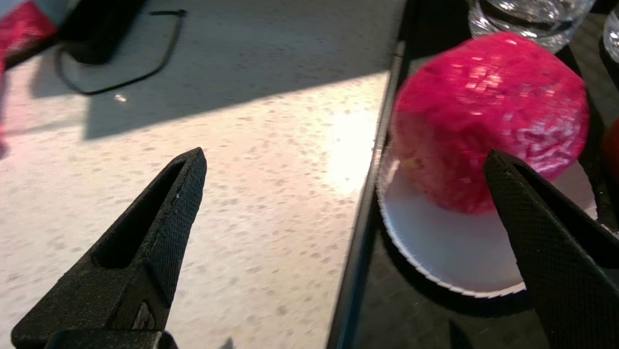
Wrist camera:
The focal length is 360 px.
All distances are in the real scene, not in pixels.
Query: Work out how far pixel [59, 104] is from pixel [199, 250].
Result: 6.7 in
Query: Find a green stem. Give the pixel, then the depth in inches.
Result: no green stem in view
